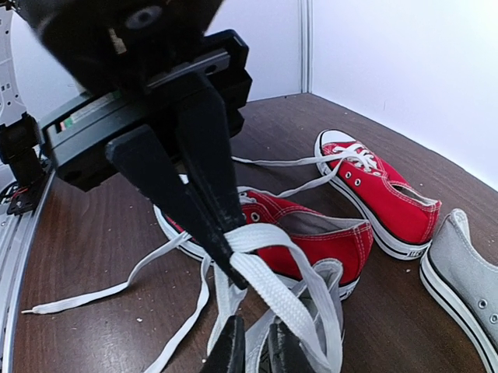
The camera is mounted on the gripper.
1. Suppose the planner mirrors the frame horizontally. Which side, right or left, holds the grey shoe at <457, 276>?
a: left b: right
a
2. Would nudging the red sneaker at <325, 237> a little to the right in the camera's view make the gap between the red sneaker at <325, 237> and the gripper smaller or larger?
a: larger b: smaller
a
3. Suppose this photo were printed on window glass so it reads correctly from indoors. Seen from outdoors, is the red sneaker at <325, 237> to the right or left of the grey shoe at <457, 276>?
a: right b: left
a
